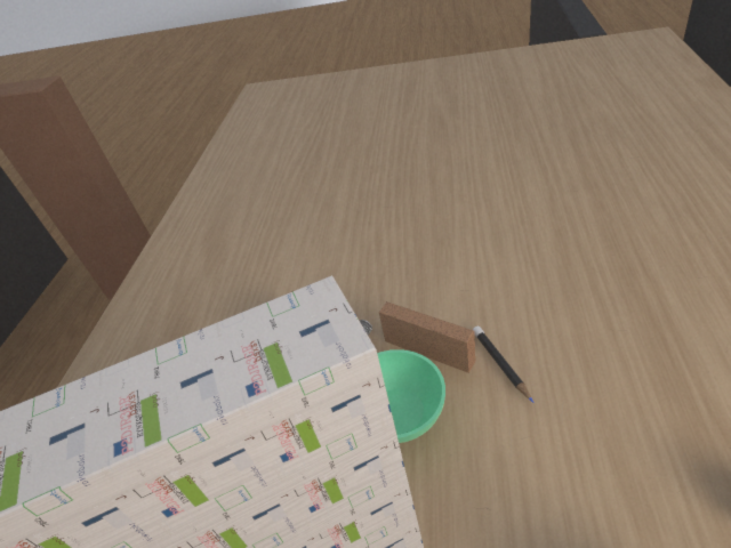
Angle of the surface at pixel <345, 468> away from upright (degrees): 0
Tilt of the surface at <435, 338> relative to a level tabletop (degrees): 89
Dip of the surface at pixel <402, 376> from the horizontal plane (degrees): 49
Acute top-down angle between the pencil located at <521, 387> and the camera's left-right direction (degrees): 69
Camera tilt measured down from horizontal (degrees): 41
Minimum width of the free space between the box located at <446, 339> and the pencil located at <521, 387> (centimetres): 1.5
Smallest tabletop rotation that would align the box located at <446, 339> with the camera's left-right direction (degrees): 33
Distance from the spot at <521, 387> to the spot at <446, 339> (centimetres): 7.9
